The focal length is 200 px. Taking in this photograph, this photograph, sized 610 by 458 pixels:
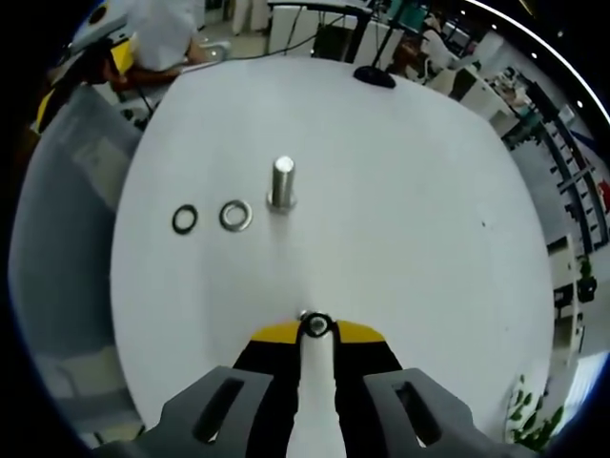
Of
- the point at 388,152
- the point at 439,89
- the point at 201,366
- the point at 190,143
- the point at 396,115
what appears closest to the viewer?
the point at 201,366

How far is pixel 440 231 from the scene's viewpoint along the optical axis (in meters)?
0.246

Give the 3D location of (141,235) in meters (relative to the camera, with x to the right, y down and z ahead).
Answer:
(-0.197, 0.002, 0.174)

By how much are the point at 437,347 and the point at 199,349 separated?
27.3 centimetres

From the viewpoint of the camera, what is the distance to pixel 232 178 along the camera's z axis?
21.6 cm

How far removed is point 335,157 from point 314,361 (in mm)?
239

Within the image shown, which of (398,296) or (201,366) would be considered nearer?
(201,366)

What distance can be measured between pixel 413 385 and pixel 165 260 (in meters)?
0.228

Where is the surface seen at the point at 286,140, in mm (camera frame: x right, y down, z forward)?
(-33, -123, 248)

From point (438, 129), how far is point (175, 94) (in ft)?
1.842

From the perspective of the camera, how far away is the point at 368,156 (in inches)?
10.40

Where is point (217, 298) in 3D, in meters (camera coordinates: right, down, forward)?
(-0.089, 0.061, 0.172)

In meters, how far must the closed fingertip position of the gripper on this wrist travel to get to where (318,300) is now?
0.064

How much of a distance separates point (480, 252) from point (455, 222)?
0.079 meters

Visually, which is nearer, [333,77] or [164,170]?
[164,170]

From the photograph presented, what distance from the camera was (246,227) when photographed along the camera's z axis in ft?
0.656

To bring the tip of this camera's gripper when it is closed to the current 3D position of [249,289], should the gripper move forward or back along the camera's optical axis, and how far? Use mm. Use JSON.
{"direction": "forward", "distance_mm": 55}

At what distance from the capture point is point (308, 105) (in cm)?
28.4

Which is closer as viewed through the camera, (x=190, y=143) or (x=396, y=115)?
(x=190, y=143)

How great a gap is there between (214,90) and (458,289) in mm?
517

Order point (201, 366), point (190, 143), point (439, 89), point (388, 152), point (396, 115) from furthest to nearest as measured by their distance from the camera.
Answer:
point (439, 89)
point (396, 115)
point (388, 152)
point (190, 143)
point (201, 366)

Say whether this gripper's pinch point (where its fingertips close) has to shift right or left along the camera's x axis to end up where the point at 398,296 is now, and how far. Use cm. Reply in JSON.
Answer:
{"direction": "right", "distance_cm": 9.3}

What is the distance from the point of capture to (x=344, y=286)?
19.8 cm

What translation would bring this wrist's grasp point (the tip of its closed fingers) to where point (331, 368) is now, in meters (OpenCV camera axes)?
(0.015, 0.071, 0.041)

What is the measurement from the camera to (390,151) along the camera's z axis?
0.278 meters

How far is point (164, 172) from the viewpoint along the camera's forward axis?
0.204 metres

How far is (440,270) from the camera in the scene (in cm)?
22.5
